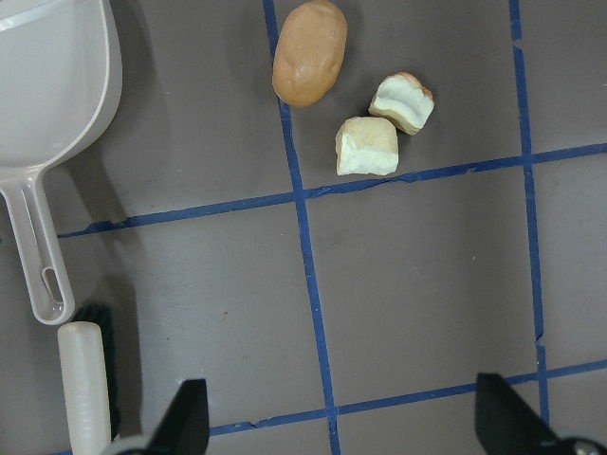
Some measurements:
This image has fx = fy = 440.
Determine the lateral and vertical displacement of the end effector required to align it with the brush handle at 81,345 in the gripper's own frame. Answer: 21.6 centimeters left; 7.6 centimeters down.
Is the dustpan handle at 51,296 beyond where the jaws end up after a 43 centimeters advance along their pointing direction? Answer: No.
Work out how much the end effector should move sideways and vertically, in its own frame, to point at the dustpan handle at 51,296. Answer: 22.4 centimeters left; 2.2 centimeters down.
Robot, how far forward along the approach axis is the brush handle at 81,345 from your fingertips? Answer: About 23.2 centimeters.
